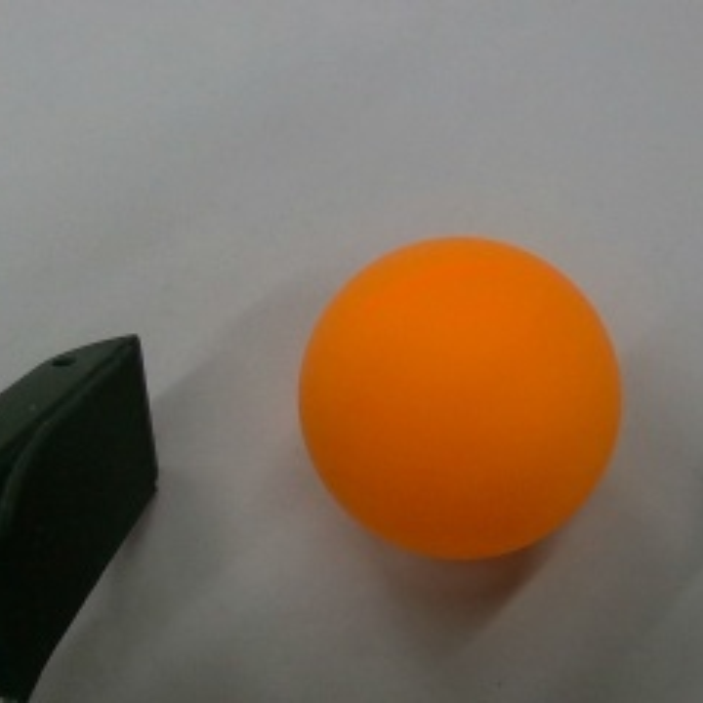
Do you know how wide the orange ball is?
Probably around 3.9 centimetres.
